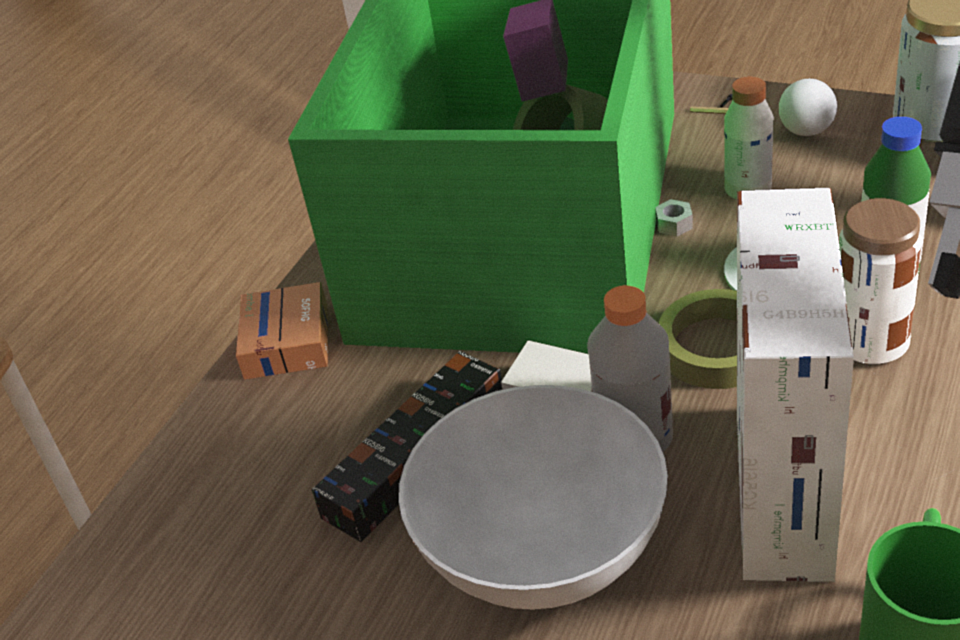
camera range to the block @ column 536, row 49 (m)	1.156
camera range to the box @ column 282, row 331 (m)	1.123
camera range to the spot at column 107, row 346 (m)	2.458
